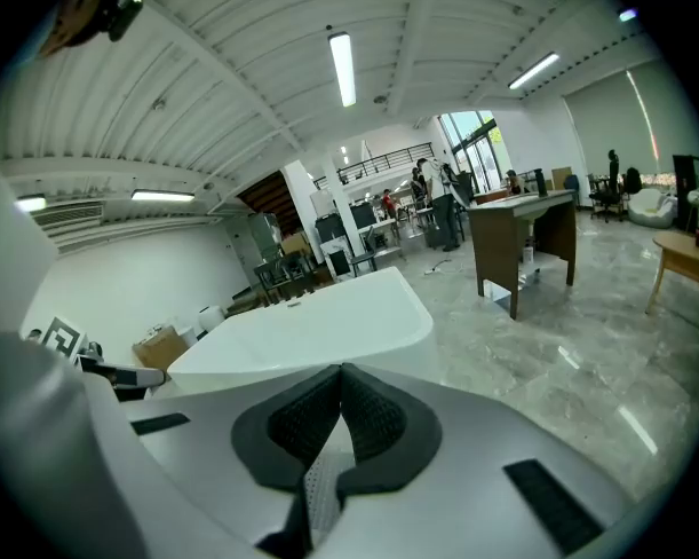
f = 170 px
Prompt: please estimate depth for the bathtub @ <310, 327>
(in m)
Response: ~1.099 meters

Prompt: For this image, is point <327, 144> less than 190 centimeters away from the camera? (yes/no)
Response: No

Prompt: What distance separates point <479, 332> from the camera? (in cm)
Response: ~100.3 centimeters

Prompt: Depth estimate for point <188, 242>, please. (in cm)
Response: ~308.7 centimeters

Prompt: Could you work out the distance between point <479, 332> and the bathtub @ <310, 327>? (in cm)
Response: ~115.4 centimeters

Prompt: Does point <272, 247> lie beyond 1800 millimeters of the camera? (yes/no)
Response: Yes

